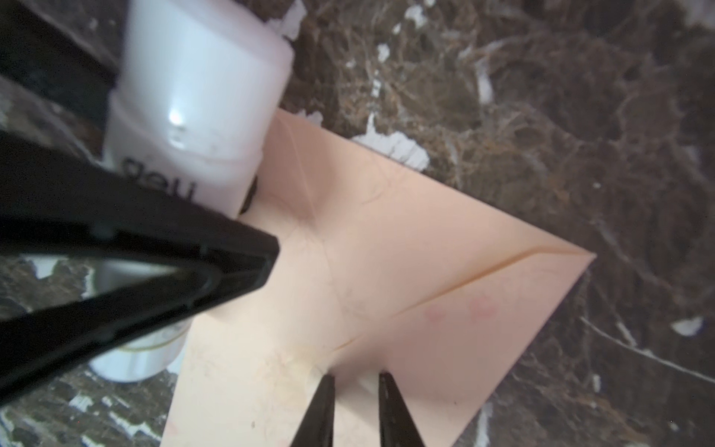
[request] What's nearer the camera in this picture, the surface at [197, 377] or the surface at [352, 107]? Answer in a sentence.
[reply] Of the surface at [197, 377] and the surface at [352, 107], the one in front from the camera's view is the surface at [352, 107].
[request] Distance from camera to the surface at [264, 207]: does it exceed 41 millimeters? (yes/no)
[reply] Yes
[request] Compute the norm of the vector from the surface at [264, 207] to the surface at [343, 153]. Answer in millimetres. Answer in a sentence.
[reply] The surface at [343, 153] lies at a distance from the surface at [264, 207] of about 31 millimeters.
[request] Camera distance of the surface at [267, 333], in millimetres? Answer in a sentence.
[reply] From where the picture was taken, the surface at [267, 333] is about 94 millimeters away.
